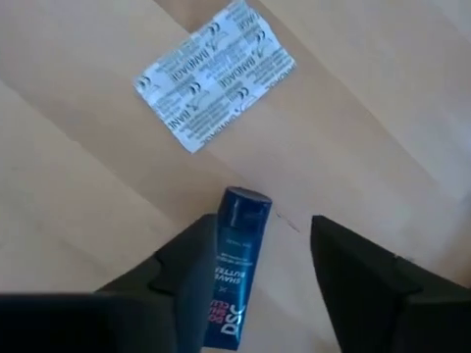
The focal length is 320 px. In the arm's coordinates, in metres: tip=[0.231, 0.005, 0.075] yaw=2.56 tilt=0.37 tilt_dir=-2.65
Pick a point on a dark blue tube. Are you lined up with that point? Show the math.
Dark blue tube: pixel (236, 260)
Where the gripper would land: (233, 204)
Error right in the picture ≈ 0.002 m
Error up in the picture ≈ -0.031 m
Picture right, in the arm's axes = (cos(yaw), sin(yaw)) = (cos(2.56), sin(2.56)) = (-0.836, 0.549)
Picture up, in the arm's axes = (-sin(yaw), cos(yaw)) = (-0.549, -0.836)
Move = error right × picture right + error up × picture up = 0.002 × (-0.836, 0.549) + (-0.031) × (-0.549, -0.836) = (0.015, 0.027) m
Target = tip + move = (0.231, 0.005) + (0.015, 0.027) = (0.246, 0.032) m
Distance to move = √(0.015² + 0.027²) = 0.031 m
Lined up (within 0.02 m)? 0.031 ≥ 0.02, so no
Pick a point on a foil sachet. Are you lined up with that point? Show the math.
Foil sachet: pixel (216, 74)
Where the gripper would land: (233, 204)
Error right in the picture ≈ -0.007 m
Error up in the picture ≈ 0.078 m
Picture right, in the arm's axes = (cos(yaw), sin(yaw)) = (cos(2.56), sin(2.56)) = (-0.836, 0.549)
Picture up, in the arm's axes = (-sin(yaw), cos(yaw)) = (-0.549, -0.836)
Move = error right × picture right + error up × picture up = -0.007 × (-0.836, 0.549) + 0.078 × (-0.549, -0.836) = (-0.037, -0.069) m
Target = tip + move = (0.231, 0.005) + (-0.037, -0.069) = (0.194, -0.064) m
Distance to move = √((-0.037)² + (-0.069)²) = 0.078 m
Lined up (within 0.02 m)? 0.078 ≥ 0.02, so no
